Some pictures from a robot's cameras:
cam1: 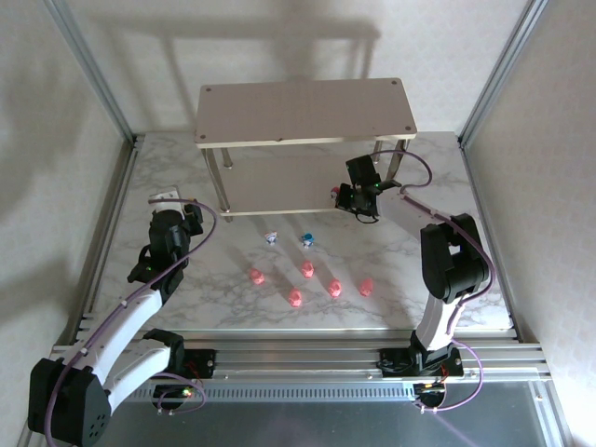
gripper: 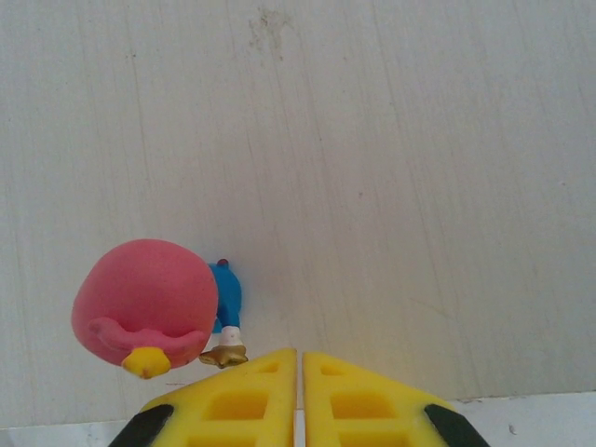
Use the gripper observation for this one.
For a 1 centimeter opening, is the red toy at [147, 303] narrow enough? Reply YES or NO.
NO

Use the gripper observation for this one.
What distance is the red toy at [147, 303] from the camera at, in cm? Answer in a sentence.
The camera is separated from the red toy at [147, 303] by 6.9 centimeters.

